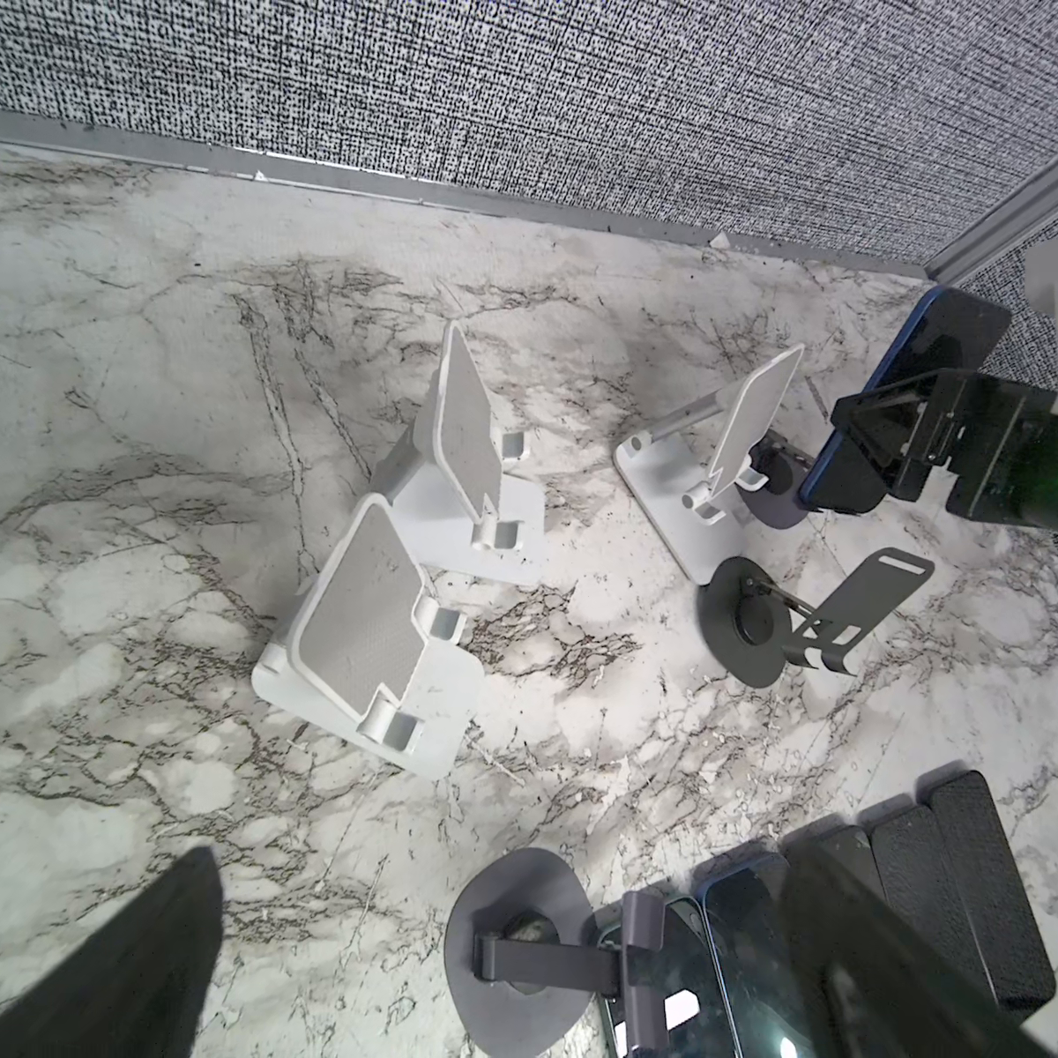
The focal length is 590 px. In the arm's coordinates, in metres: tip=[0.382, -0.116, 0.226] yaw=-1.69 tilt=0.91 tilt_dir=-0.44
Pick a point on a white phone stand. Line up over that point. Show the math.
White phone stand: at (361, 666)
Spot straight below the gripper: (319, 829)
Offset right in the image: about -0.002 m
Offset up in the image: about 0.056 m
Image right, in the arm's axes = (cos(yaw), sin(yaw)) = (cos(-1.69), sin(-1.69)) = (-0.119, -0.993)
Image up, in the arm's axes = (-sin(yaw), cos(yaw)) = (0.993, -0.119)
Move = offset right * image right + offset up * image up = -0.002 * (-0.119, -0.993) + 0.056 * (0.993, -0.119) = (0.056, -0.005) m
New position = tip + move = (0.382, -0.116) + (0.056, -0.005) = (0.438, -0.121) m
Distance to move = sqrt(0.056^2 + (-0.005)^2) = 0.056 m
Already lined up (within 0.02 m)? 0.056 >= 0.02, so no
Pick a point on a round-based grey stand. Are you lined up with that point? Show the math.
Round-based grey stand: at (525, 890)
Spot straight below the gripper: (319, 829)
Offset right in the image: about 0.107 m
Offset up in the image: about -0.029 m
Image right, in the arm's axes = (cos(yaw), sin(yaw)) = (cos(-1.69), sin(-1.69)) = (-0.119, -0.993)
Image up, in the arm's axes = (-sin(yaw), cos(yaw)) = (0.993, -0.119)
Move = offset right * image right + offset up * image up = 0.107 * (-0.119, -0.993) + (-0.029) * (0.993, -0.119) = (-0.042, -0.103) m
New position = tip + move = (0.382, -0.116) + (-0.042, -0.103) = (0.340, -0.219) m
Distance to move = sqrt((-0.042)^2 + (-0.103)^2) = 0.111 m
Lined up (within 0.02 m)? 0.111 >= 0.02, so no
